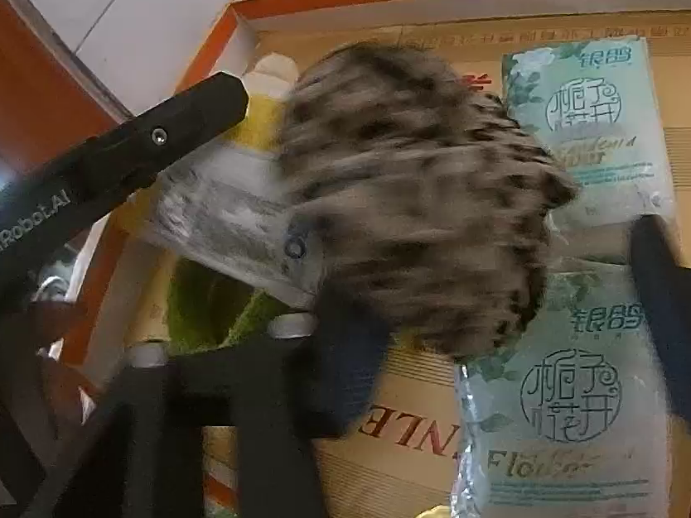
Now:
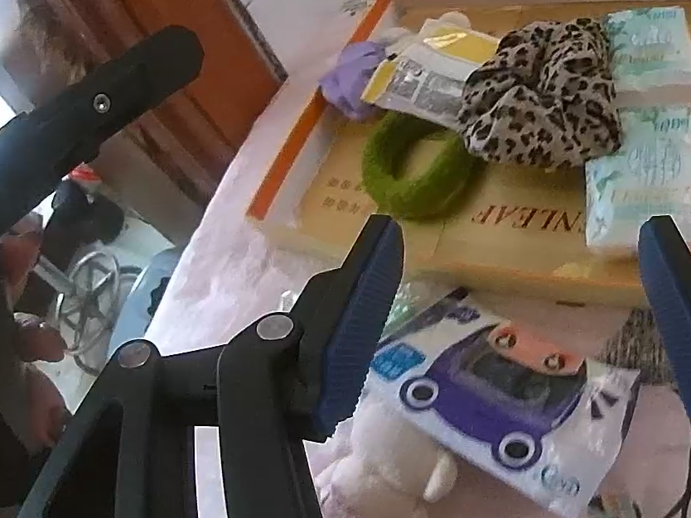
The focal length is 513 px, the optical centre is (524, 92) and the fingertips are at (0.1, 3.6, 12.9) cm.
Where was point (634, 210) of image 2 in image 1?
[526, 491]
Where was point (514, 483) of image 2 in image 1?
out of view
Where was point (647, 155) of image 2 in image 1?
[556, 386]
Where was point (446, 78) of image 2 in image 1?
[234, 190]
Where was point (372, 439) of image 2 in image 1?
out of view
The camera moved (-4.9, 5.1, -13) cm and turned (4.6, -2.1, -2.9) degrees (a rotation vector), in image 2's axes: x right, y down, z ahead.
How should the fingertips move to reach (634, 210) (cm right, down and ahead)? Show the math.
Same point in image 1: (526, 491)
Lens distortion: too large to triangulate
Depth ≈ 21.7 cm
Right of the camera ≈ 4.8 cm
Down from the camera ≈ 5.2 cm
From the fingertips = (right, down, depth) − fingertips = (4.8, 5.2, 21.7) − (0.1, 3.6, 12.9) = (4.7, 1.6, 8.8) cm
Between the fingers? no
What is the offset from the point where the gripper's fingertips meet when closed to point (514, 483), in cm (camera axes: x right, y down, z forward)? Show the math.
Same point in image 1: out of view, so can't triangulate
Depth ≈ 13.6 cm
Right of the camera ≈ -0.4 cm
Down from the camera ≈ 13.2 cm
From the fingertips = (right, down, depth) − fingertips = (-0.4, 13.2, 13.6) − (0.1, 3.6, 12.9) = (-0.5, 9.6, 0.7) cm
Between the fingers? no
